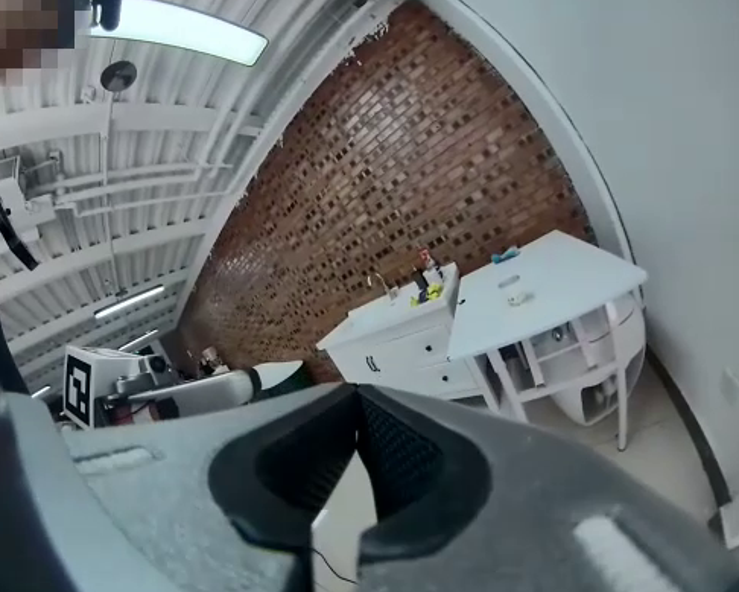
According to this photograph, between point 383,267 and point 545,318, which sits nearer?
point 545,318

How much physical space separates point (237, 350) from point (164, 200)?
2600 mm

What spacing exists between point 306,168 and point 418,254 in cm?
113.9

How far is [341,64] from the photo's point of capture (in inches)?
45.89

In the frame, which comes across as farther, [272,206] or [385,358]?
[272,206]

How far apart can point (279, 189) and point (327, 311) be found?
1.220 meters

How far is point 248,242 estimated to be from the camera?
2.314m

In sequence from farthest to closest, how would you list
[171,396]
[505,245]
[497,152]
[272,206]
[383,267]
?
[272,206], [383,267], [505,245], [497,152], [171,396]

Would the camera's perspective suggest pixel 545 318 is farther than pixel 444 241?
No

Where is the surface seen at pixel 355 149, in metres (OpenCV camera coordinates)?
(-0.094, -1.022, 1.417)

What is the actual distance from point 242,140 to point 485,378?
9.387 feet

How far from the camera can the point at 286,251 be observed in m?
2.097

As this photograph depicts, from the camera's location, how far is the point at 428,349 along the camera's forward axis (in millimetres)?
1259

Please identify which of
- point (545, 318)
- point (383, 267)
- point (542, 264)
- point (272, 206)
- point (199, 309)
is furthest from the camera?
point (199, 309)

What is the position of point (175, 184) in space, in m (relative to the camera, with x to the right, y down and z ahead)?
(-2.077, -1.135, 1.808)

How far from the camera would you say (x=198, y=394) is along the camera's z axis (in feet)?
0.460

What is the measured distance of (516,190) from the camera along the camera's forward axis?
3.657 ft

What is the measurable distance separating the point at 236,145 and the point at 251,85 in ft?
2.803

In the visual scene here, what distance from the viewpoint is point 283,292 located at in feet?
7.688

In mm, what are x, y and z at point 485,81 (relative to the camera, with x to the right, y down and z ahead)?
(688, -1185, 902)

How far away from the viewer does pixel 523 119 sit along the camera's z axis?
919 mm

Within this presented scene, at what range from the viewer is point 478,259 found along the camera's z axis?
1.381m

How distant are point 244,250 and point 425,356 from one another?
2259mm
